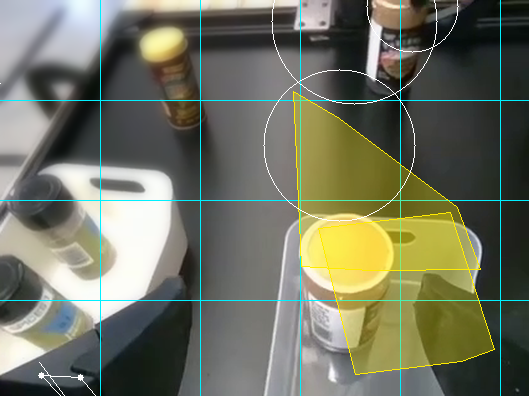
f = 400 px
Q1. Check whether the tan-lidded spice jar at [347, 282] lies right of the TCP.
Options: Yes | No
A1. Yes

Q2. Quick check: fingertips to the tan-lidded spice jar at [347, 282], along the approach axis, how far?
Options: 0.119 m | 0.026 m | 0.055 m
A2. 0.119 m

